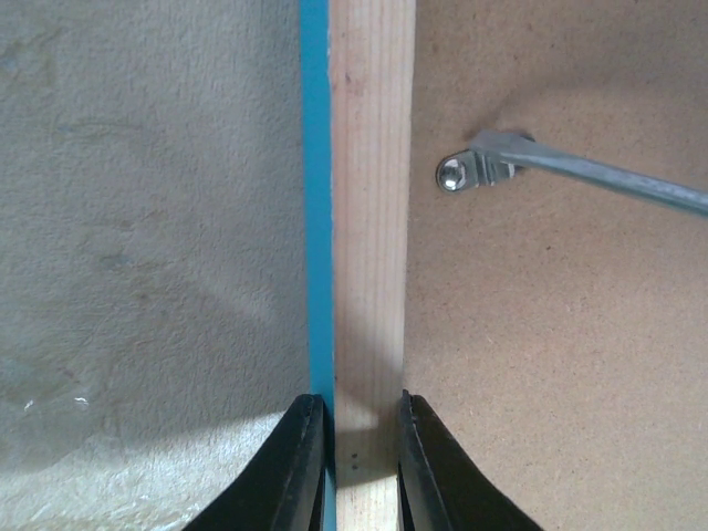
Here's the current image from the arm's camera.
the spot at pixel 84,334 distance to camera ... 8 cm
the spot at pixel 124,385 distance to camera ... 9 cm
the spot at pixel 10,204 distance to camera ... 7 cm
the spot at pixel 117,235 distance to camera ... 8 cm
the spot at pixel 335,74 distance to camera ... 7 cm
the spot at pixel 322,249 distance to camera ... 8 cm
